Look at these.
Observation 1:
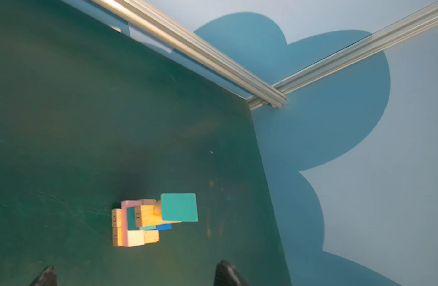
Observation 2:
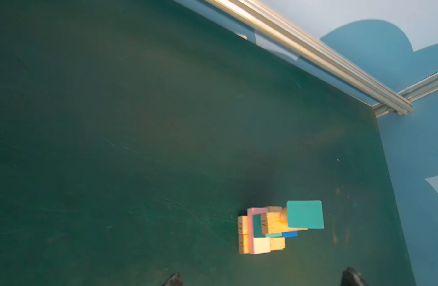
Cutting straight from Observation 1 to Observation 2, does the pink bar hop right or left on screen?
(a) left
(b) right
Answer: b
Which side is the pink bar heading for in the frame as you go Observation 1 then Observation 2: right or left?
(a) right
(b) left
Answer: a
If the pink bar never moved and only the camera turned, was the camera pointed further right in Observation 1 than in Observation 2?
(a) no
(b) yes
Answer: b
